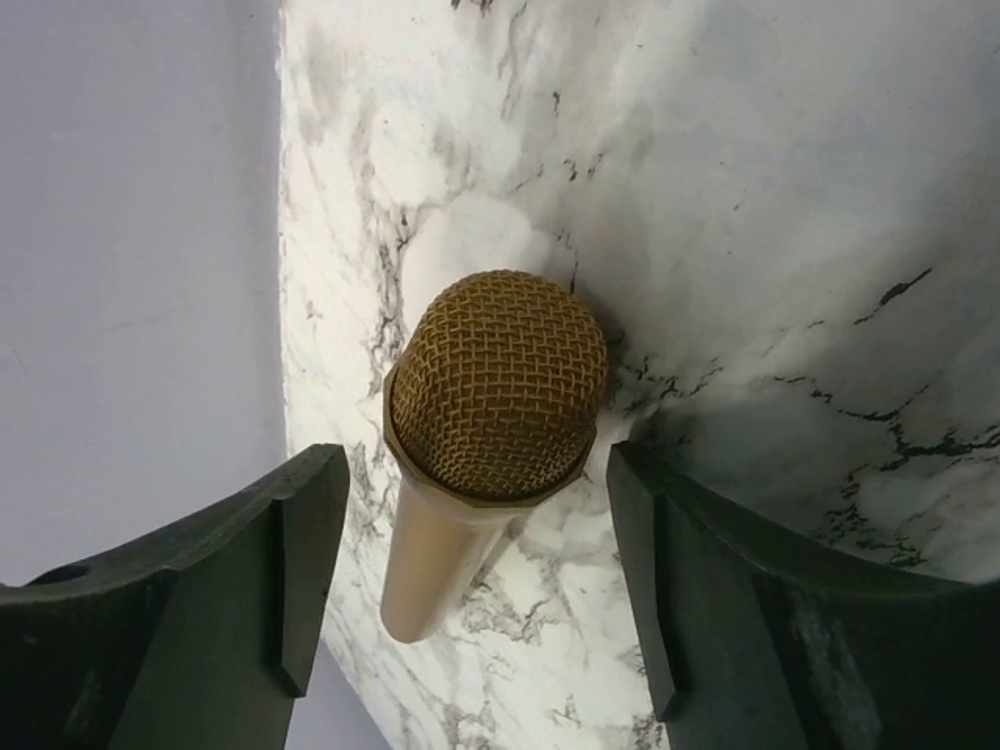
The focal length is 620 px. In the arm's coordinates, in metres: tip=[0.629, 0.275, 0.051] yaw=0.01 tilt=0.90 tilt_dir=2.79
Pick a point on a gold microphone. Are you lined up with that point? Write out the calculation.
Gold microphone: at (494, 389)
Where the gripper would land if lowered vertically: (479, 459)
Gap right in the picture ≈ 0.017 m
Gap up in the picture ≈ 0.033 m
Picture right, in the arm's axes = (cos(yaw), sin(yaw)) = (cos(0.01), sin(0.01)) = (1.000, 0.010)
Picture up, in the arm's axes = (-sin(yaw), cos(yaw)) = (-0.010, 1.000)
Move = gap right × picture right + gap up × picture up = 0.017 × (1.000, 0.010) + 0.033 × (-0.010, 1.000) = (0.017, 0.033) m
Goal = tip + move = (0.629, 0.275) + (0.017, 0.033) = (0.646, 0.308) m
Distance to move = √(0.017² + 0.033²) = 0.037 m
Lined up (within 0.02 m)? 0.037 ≥ 0.02, so no
